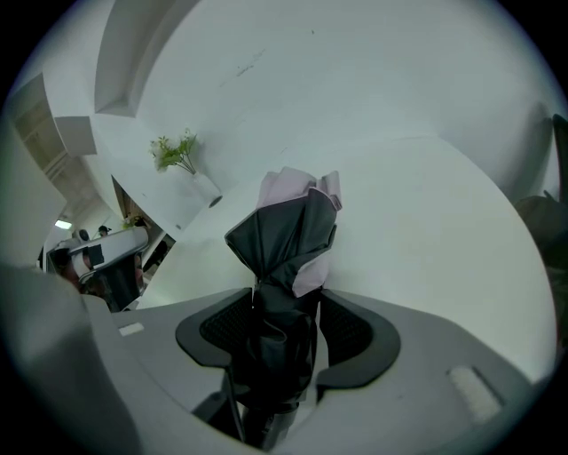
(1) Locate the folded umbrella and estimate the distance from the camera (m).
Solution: (288, 239), 0.101 metres
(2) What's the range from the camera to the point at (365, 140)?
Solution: The point at (365, 140) sits about 0.262 metres away.
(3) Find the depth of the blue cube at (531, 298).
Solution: I can't answer that: there isn't a blue cube in the photo.
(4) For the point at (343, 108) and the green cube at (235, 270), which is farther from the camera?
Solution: No green cube in view, so I can't say.
